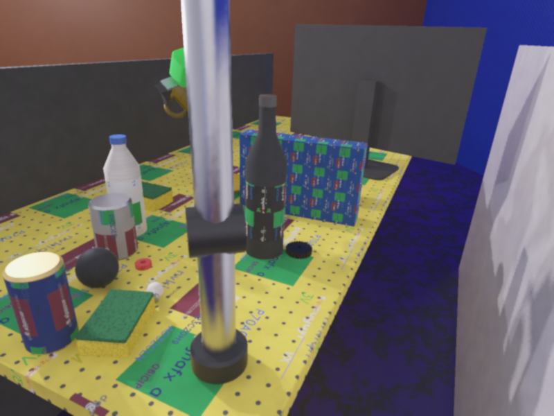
the bottle at (125, 179) camera depth	74.7 centimetres
point-to-point distance the box at (316, 176)–the gear at (143, 264)	41.0 centimetres
Euclidean distance the can at (113, 224) to the bottle at (125, 179)	10.7 centimetres
direct distance the point at (345, 401)–the point at (347, 78)	102.2 centimetres
more distant: the point at (134, 296) or the gear at (143, 264)	the gear at (143, 264)
Distance (the point at (265, 116), the point at (503, 267))	71.1 centimetres
the point at (157, 65) z distance from camera	122.2 centimetres
